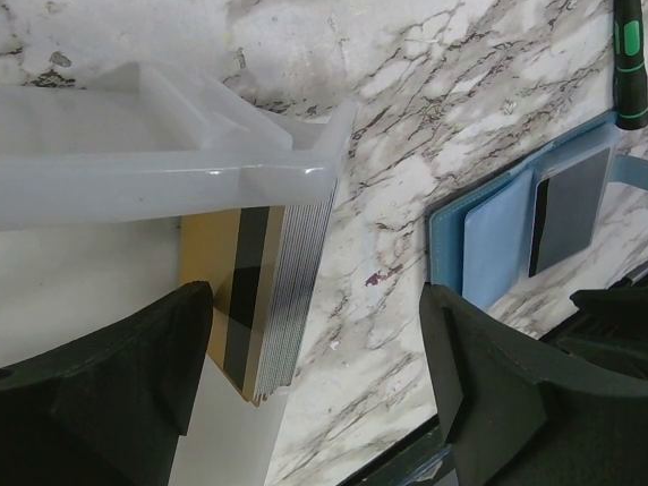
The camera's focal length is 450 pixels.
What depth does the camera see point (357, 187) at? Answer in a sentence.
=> In this image, the depth of point (357, 187) is roughly 0.203 meters.
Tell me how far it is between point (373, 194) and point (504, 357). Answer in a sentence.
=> Going straight from point (373, 194) to point (504, 357) covers 0.135 meters.
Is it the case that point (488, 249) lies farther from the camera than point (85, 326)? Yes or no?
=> yes
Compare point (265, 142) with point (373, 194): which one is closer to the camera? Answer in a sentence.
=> From the camera's viewpoint, the closer of point (265, 142) and point (373, 194) is point (265, 142).
